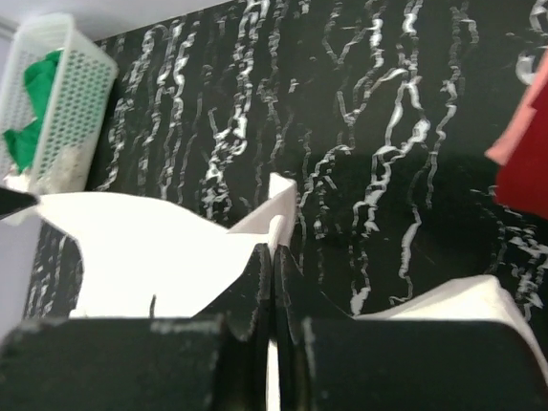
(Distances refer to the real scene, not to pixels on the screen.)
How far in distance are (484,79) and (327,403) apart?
1.124 ft

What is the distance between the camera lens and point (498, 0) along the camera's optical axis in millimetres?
304

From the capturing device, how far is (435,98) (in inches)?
12.79

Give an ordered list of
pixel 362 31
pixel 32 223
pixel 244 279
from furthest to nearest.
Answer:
pixel 32 223 → pixel 362 31 → pixel 244 279

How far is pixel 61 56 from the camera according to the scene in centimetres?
57.7

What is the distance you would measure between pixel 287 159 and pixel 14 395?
15.43 inches

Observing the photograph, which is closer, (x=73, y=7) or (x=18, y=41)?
(x=73, y=7)

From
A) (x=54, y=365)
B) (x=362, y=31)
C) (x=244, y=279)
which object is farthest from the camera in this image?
(x=362, y=31)

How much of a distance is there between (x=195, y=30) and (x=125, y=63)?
184 mm

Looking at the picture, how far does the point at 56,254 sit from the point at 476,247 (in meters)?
0.720

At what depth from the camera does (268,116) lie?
44.1cm

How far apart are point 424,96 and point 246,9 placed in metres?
0.282

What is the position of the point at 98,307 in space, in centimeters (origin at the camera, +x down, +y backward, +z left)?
(13.0, -47.6, 22.3)

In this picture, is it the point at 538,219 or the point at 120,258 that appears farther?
the point at 120,258

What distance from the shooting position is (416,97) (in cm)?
33.6

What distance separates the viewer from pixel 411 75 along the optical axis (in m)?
0.341

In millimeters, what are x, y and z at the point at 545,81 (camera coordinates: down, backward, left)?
(-67, -197, -146)

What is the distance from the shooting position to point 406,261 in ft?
1.053

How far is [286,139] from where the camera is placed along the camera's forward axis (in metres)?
0.419

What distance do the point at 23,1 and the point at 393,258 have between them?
0.726 metres

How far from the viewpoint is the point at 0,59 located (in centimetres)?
73.2

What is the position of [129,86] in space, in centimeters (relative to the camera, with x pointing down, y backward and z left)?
(-20.4, -64.0, 24.8)
